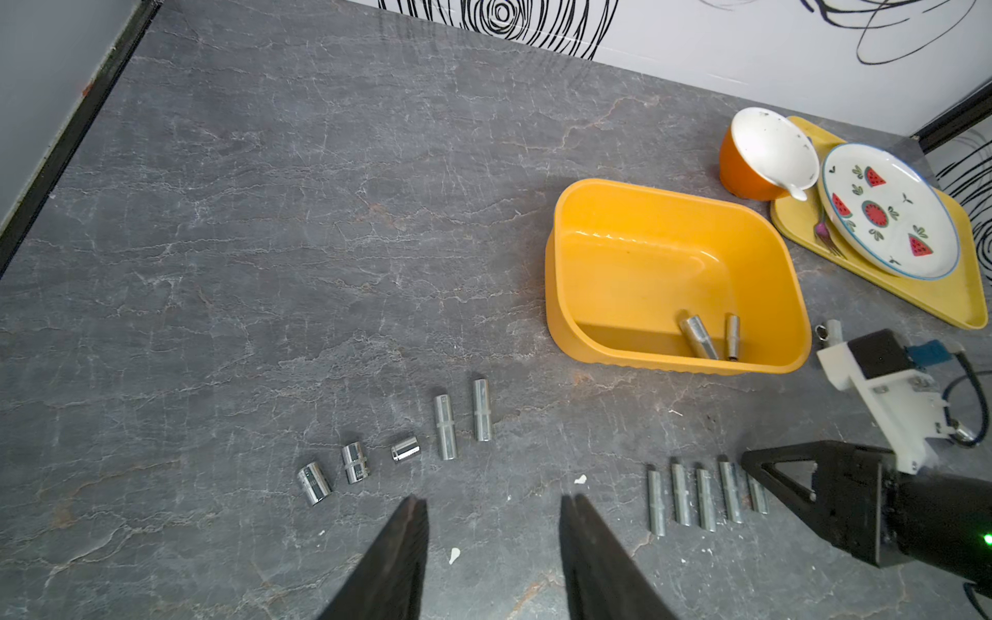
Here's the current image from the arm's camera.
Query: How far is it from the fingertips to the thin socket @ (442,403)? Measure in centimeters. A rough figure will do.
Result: Estimated at 20 centimeters.
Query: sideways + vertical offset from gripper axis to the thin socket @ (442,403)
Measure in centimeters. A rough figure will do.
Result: Go 4 centimeters left and 10 centimeters down.
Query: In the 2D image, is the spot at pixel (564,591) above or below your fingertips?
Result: The spot at pixel (564,591) appears below the fingertips in the 2D image.
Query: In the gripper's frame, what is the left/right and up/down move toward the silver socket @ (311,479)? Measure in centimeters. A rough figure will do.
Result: It's 13 centimeters left and 13 centimeters down.
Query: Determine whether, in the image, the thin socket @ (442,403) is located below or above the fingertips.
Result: The thin socket @ (442,403) appears above the fingertips in the image.
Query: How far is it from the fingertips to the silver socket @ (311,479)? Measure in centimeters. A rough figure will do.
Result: Estimated at 21 centimeters.
